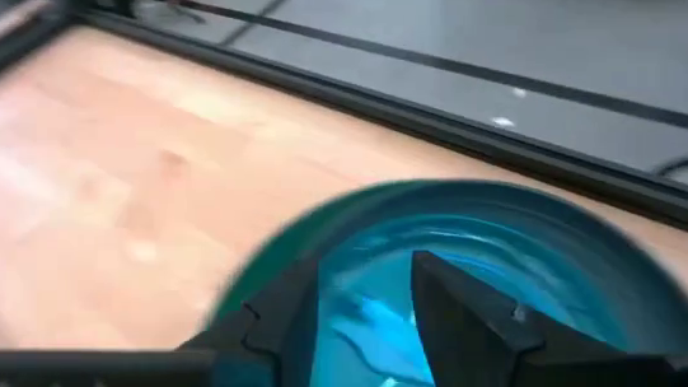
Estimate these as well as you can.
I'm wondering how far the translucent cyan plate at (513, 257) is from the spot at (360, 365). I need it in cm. 9.3 cm
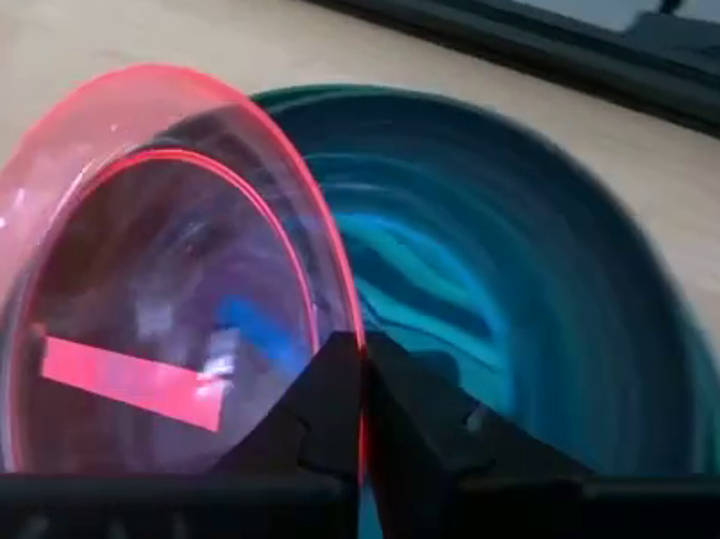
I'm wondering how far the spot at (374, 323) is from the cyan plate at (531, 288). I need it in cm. 5.0 cm
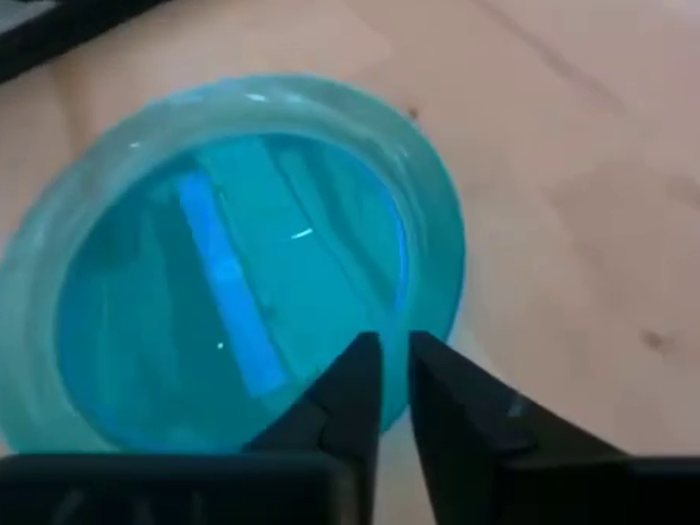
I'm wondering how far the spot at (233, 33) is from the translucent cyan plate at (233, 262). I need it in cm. 12.8 cm
